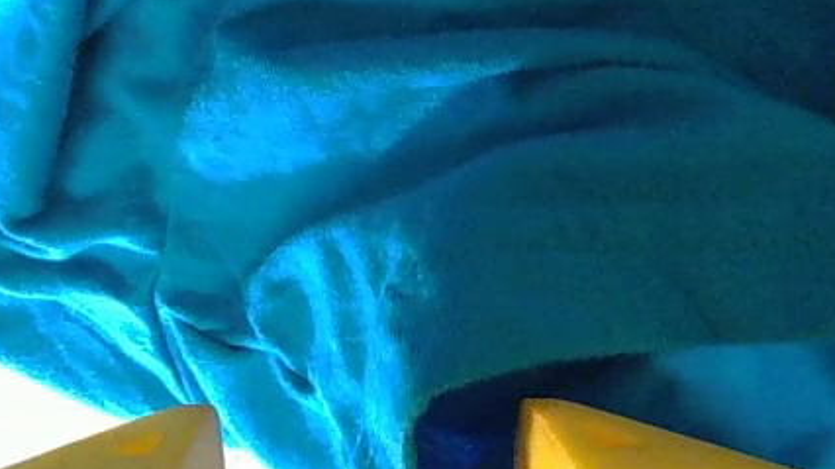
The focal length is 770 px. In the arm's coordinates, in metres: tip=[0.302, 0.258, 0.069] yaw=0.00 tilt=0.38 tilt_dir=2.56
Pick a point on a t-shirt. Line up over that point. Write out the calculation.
T-shirt: at (375, 169)
Where the gripper would land: (370, 440)
Offset right in the image ~ -0.010 m
Offset up in the image ~ 0.026 m
Image right, in the arm's axes = (cos(yaw), sin(yaw)) = (cos(0.00), sin(0.00)) = (1.000, 0.000)
Image up, in the arm's axes = (-sin(yaw), cos(yaw)) = (0.000, 1.000)
Move = offset right * image right + offset up * image up = -0.010 * (1.000, 0.000) + 0.026 * (0.000, 1.000) = (-0.010, 0.026) m
New position = tip + move = (0.302, 0.258) + (-0.010, 0.026) = (0.292, 0.284) m
Length of the move = sqrt((-0.010)**2 + 0.026**2) = 0.028 m
Already lined up (within 0.02 m)? 0.028 >= 0.02, so no
